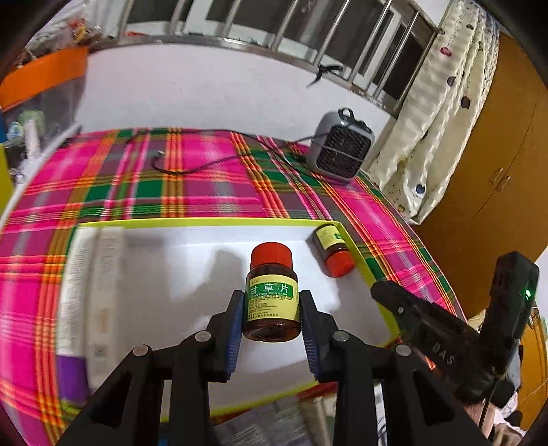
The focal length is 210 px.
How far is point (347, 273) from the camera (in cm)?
22.6
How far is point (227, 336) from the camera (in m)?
0.080
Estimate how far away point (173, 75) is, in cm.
36.2
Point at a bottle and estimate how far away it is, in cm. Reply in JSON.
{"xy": [271, 312], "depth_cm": 9.8}
